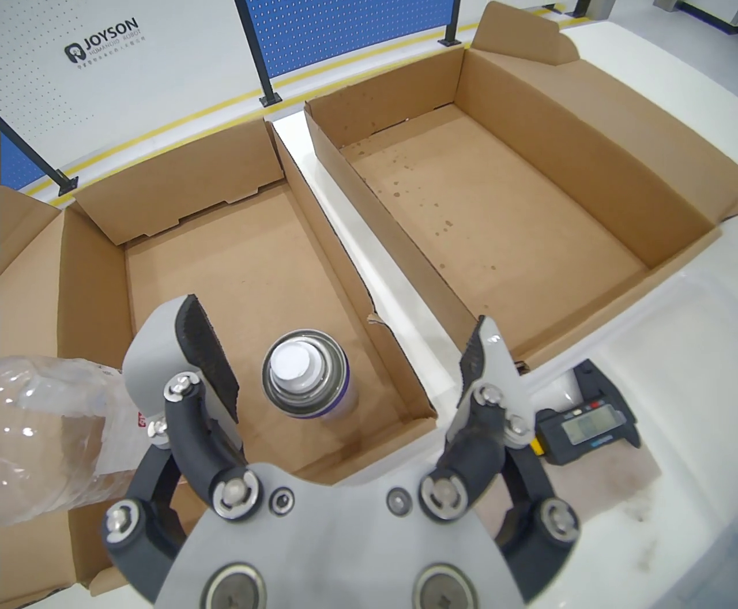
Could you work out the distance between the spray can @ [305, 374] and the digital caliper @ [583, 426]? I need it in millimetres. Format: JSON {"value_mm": 197}
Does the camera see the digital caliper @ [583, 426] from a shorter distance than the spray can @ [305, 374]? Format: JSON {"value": false}
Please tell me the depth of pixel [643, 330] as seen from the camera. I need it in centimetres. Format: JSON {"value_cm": 22.0}
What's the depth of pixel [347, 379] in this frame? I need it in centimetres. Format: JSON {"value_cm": 13.5}
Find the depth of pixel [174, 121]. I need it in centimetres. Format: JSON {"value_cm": 173.0}
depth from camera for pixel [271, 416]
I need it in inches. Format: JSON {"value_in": 8.6}
